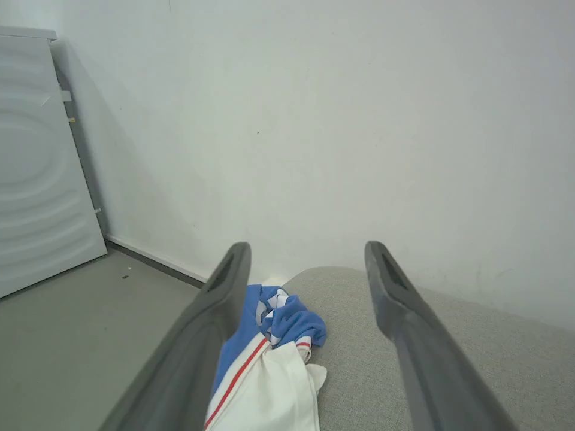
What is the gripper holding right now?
Nothing; its fingers are open.
What is the distance between the camera and the floor @ (x=44, y=335)? In centimeters, please.
87.5 centimetres from the camera.
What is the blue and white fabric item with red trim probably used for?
It looks like a piece of clothing, which is normally worn on the body.
Find the distance between the spot at pixel (x=450, y=76) and the camera. In centimeters, please.
42.5 centimetres, roughly.
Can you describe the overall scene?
Two dark gripper fingers reach in from the bottom of the view, over a crumpled blue and white cloth with red stripes lying on a speckled grey surface. Behind it is a plain pale wall, and to the left a white panel with ridges stands on a smooth grey floor.
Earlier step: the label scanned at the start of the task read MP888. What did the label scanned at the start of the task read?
MP888
